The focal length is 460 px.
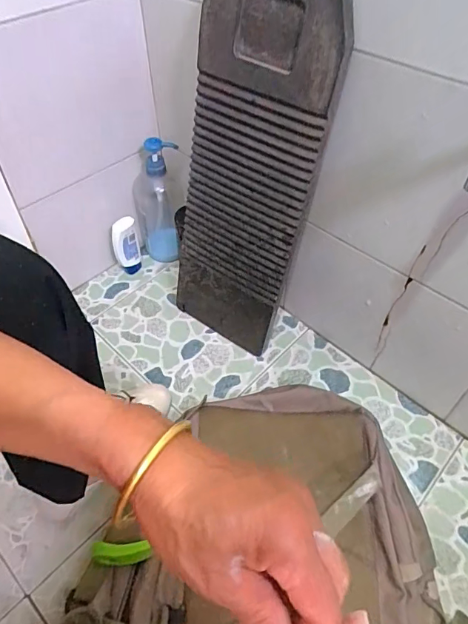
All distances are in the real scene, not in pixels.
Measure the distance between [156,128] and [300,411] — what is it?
711 mm

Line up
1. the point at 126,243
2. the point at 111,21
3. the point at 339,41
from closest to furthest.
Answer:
the point at 339,41, the point at 111,21, the point at 126,243

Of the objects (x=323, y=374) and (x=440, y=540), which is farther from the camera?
(x=323, y=374)

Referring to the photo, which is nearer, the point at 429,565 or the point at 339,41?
the point at 339,41

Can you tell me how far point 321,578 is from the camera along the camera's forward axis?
0.663 ft

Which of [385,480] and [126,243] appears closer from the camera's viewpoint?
[385,480]

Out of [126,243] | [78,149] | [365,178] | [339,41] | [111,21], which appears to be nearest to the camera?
[339,41]

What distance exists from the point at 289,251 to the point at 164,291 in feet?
1.110

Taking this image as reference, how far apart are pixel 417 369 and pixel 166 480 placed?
59.7 centimetres

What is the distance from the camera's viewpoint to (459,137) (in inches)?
19.35

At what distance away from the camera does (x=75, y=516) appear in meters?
0.636

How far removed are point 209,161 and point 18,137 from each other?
22.28 inches

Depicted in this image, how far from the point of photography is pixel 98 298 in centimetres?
88.4

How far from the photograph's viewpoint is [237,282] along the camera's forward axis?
2.393 feet

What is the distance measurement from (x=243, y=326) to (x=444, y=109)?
17.37 inches

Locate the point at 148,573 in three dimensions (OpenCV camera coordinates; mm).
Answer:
(-104, 315, 561)

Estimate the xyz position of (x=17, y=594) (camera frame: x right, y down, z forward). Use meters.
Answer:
(-0.273, 0.354, 0.583)

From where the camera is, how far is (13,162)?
1.017 m

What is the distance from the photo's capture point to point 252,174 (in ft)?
2.028

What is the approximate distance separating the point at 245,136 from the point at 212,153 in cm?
6.4

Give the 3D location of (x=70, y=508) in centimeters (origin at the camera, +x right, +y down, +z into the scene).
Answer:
(-22.6, 27.2, 63.7)

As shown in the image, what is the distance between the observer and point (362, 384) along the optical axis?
78.0 centimetres

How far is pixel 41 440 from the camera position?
22.7 centimetres
